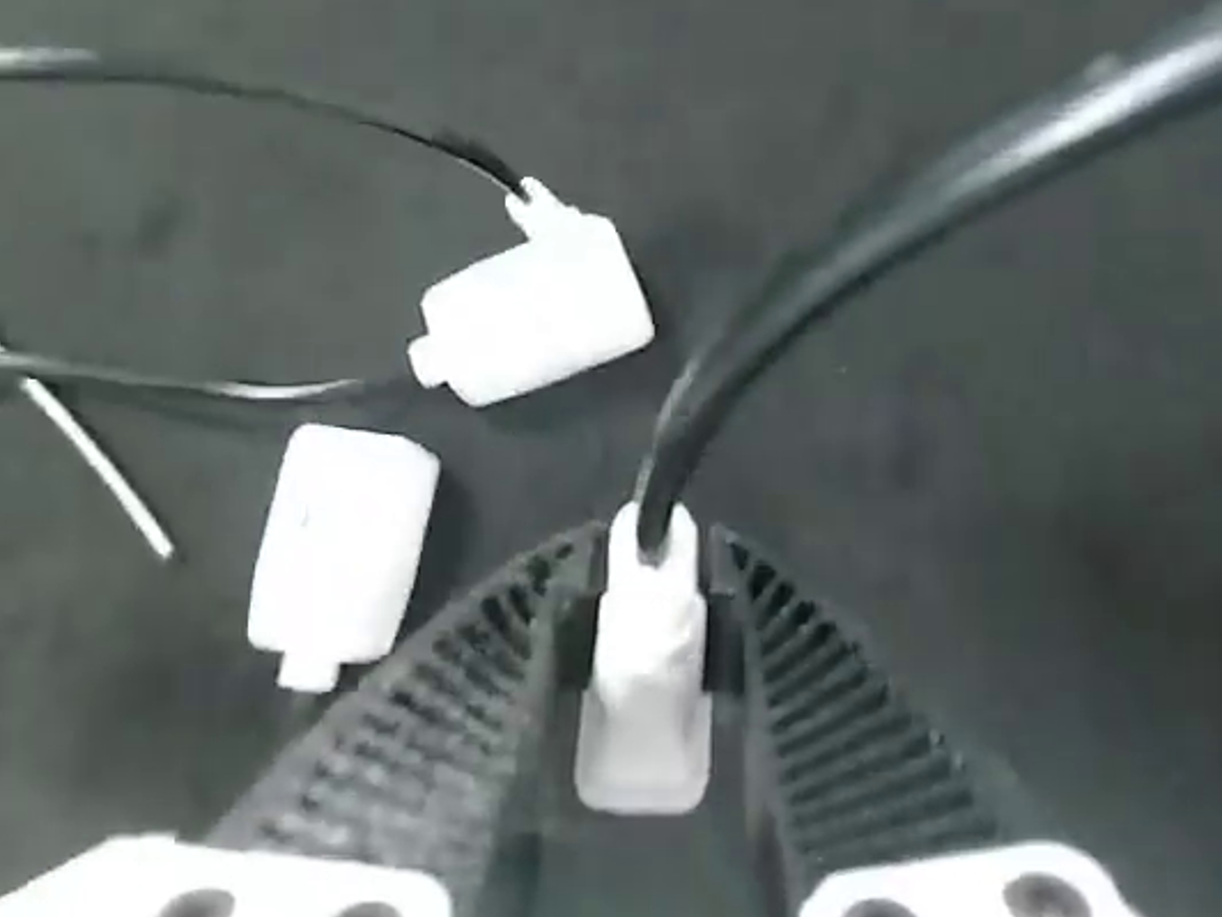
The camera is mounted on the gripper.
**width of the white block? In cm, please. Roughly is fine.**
I'd put it at 3 centimeters.

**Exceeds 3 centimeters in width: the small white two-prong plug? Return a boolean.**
False

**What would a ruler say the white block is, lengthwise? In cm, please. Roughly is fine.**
I'd say 6 centimeters.

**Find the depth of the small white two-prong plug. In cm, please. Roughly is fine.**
Looks like 12 centimeters.

